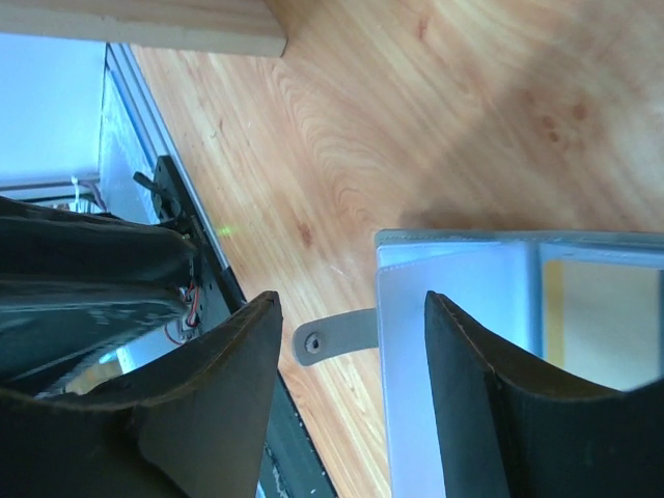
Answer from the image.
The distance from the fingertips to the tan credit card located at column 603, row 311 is 8.7cm.
